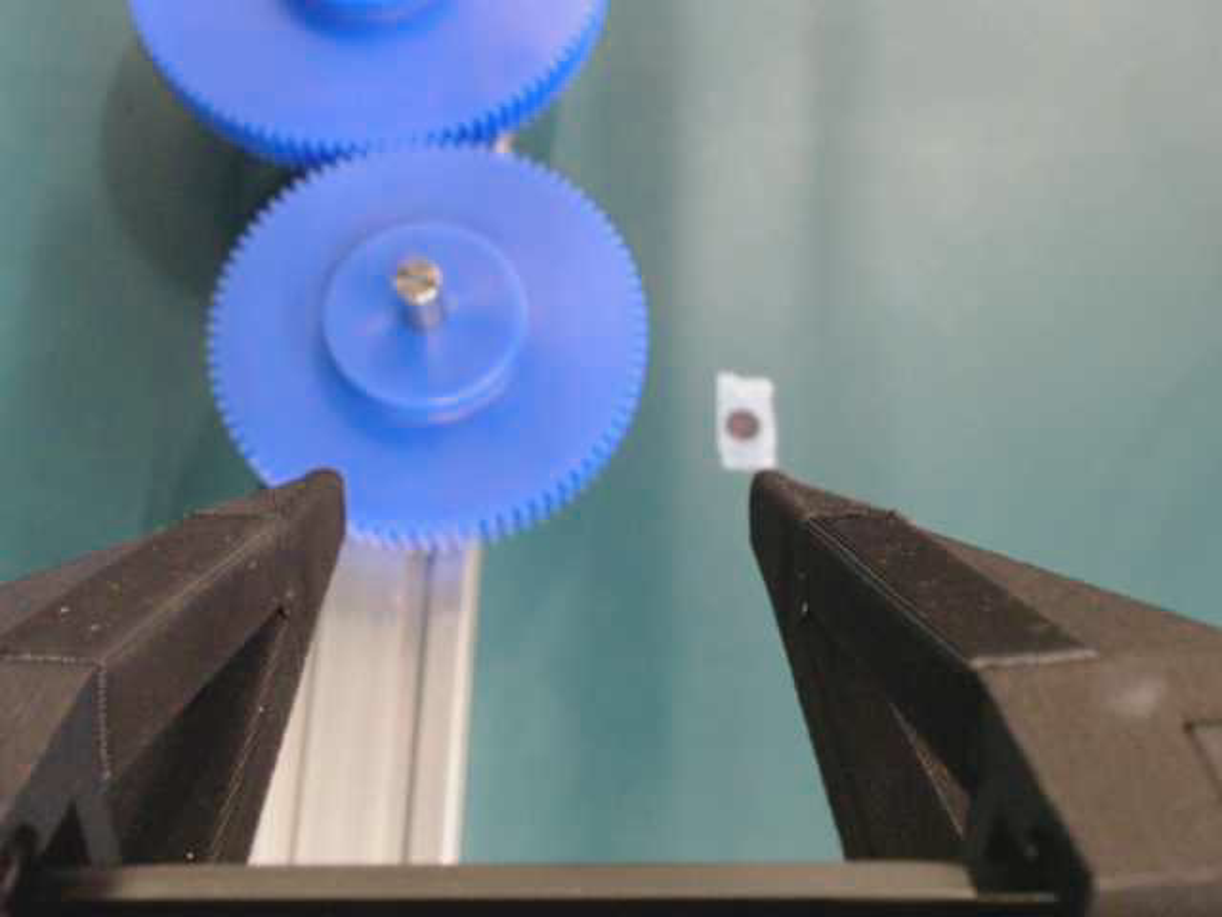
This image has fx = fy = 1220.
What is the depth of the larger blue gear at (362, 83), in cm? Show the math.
Actual size ≈ 12.5 cm
Opposite edges: (168, 83), (566, 83)
Size in the image = 566 − 168 = 398 px
Depth = focal length × actual size / size in the image = 1220 × 12.5 / 398 = 38.3 cm
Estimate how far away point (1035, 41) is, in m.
0.45
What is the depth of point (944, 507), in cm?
38.7
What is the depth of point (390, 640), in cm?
35.4
